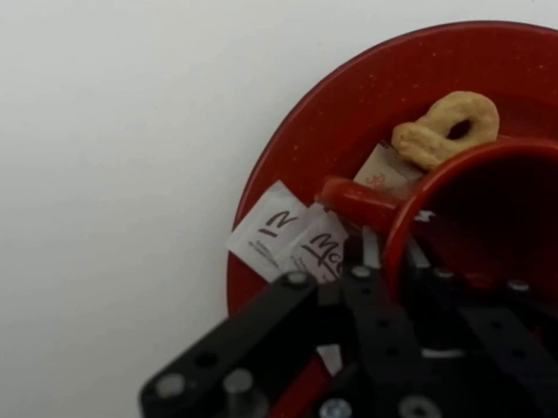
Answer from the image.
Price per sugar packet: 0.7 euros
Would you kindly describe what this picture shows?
A black robotic gripper is at a red cup on a red saucer, which also holds small paper packets and a looped biscuit, all on a white surface.
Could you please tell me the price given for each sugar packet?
The price given is 0.7 euros per sugar packet.
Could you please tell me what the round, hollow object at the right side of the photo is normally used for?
It is a cup, normally used for drinking beverages such as coffee or tea.
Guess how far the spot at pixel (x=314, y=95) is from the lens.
approx. 204 mm
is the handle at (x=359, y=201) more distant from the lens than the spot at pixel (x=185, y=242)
no
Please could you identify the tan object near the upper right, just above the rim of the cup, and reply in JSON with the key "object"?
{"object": "looped biscuit"}
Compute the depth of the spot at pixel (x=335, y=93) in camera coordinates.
approx. 206 mm
